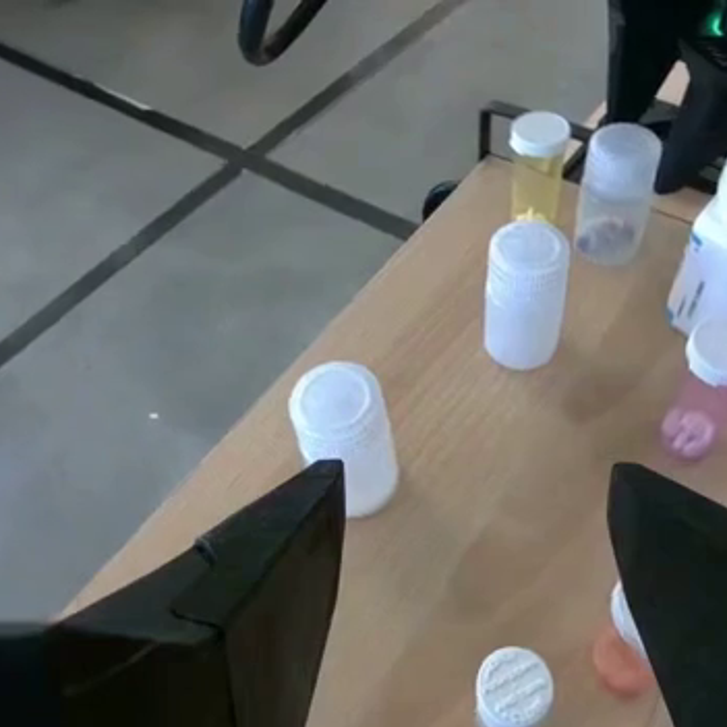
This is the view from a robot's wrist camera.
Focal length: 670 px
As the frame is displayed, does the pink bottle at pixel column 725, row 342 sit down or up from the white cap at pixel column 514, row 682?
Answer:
up
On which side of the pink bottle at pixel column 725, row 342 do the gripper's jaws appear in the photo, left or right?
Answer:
left
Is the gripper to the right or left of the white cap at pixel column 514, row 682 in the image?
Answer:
left
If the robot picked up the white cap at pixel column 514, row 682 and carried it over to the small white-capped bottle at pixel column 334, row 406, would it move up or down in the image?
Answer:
up
